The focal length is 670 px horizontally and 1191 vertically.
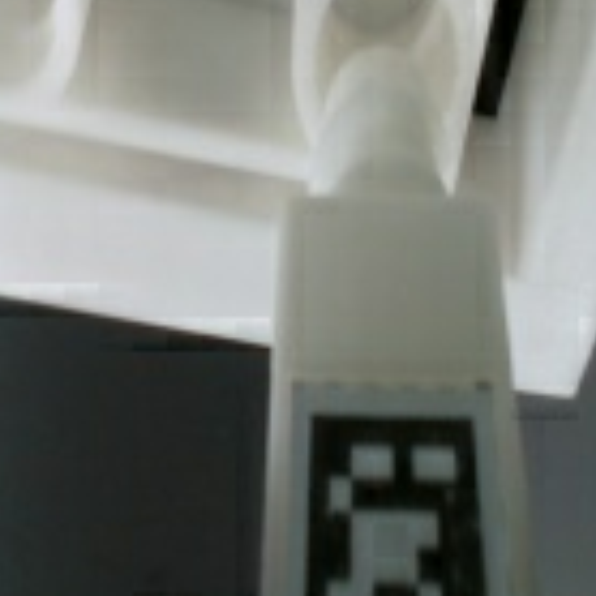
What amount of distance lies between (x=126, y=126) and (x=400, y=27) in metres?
0.056

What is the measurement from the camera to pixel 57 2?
11.8cm

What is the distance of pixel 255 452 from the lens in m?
0.211

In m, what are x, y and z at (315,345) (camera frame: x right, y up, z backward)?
(0.002, -0.003, -0.080)

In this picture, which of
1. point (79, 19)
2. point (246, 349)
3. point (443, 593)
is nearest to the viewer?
point (443, 593)

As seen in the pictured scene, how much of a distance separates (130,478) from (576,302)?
140mm

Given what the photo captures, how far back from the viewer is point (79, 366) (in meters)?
0.197

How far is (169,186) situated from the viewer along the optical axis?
5.32 inches

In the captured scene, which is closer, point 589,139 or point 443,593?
point 443,593

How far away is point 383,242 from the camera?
8.4 cm

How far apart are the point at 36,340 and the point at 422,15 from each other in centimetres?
11.9

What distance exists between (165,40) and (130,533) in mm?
121

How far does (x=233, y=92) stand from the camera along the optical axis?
0.136 meters

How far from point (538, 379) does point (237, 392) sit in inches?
3.46

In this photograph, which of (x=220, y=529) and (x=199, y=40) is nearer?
(x=199, y=40)

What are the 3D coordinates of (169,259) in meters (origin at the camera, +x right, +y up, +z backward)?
(-0.026, 0.004, -0.138)

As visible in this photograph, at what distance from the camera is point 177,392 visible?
20.0cm

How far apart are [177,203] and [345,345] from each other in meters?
0.064

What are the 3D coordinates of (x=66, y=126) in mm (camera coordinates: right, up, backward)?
(-42, 18, -128)

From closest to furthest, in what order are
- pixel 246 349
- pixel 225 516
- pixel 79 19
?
pixel 79 19, pixel 246 349, pixel 225 516

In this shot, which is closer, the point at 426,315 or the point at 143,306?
the point at 426,315

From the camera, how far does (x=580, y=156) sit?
12.2 centimetres

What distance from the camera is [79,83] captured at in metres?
0.130
